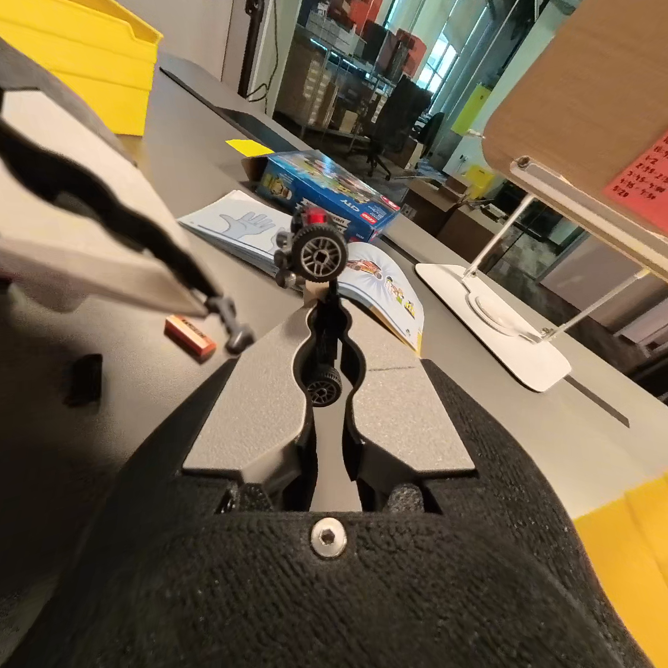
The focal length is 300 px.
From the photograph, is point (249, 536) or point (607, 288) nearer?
point (249, 536)

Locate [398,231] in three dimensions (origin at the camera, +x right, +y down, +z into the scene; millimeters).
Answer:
(111, -178, 514)

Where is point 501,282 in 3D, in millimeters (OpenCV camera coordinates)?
(1627, -511, 2930)

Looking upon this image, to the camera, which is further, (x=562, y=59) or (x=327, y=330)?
(x=562, y=59)

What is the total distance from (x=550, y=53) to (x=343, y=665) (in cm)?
51.7

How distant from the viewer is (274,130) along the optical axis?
612 millimetres

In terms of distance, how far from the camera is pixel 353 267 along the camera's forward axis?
293 mm

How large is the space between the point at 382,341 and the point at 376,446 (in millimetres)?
43

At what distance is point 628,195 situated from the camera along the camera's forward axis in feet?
1.007

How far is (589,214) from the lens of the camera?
12.16 inches

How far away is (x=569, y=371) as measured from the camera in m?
0.411

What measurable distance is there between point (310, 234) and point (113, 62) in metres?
0.347

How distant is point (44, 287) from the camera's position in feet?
0.384

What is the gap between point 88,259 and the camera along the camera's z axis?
9.9 centimetres

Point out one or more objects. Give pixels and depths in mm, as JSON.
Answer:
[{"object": "black toy car chassis", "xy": [328, 335], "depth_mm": 130}, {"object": "blue box", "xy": [329, 196], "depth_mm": 357}, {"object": "open instruction booklet", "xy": [383, 281], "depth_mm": 304}, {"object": "yellow bin", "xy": [89, 60], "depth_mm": 266}]

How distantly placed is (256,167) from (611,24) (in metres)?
0.406

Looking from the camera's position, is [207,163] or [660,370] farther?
[660,370]

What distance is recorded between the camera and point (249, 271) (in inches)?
10.56
